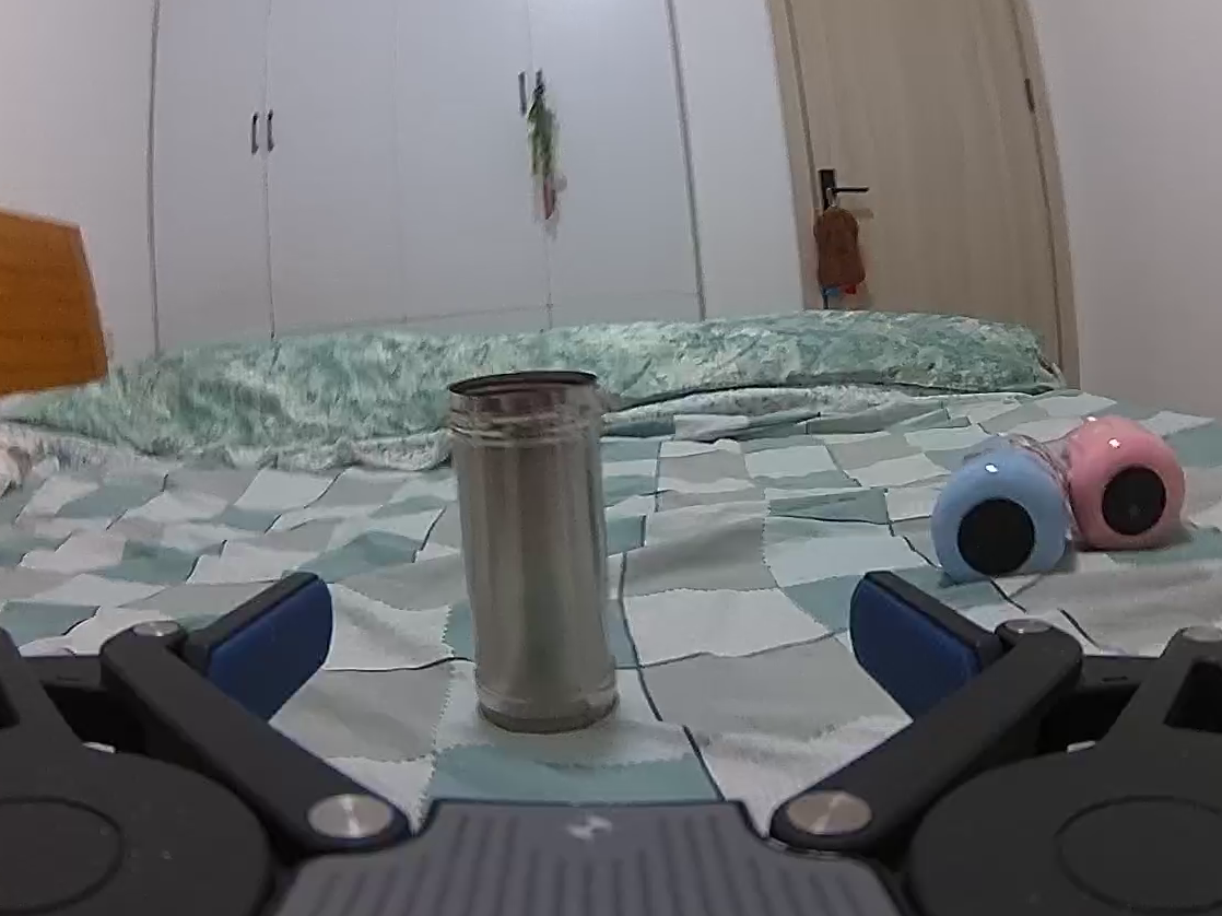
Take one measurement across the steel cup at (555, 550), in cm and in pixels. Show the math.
Actual size: about 5.9 cm
Opposite edges: (463, 558), (607, 546)
Size in the image = sqrt((607 - 463)^2 + (558 - 546)^2) = 144 px
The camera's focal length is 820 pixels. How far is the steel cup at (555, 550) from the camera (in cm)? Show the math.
Depth = focal length * actual size / size in the image = 820 * 5.9 / 144 = 33.6 cm
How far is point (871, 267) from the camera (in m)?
2.340
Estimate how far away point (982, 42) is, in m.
2.308
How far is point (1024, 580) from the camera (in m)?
0.392
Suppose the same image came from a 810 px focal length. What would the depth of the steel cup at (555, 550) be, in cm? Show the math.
Depth = focal length * actual size / size in the image = 810 * 5.9 / 144 = 33.2 cm
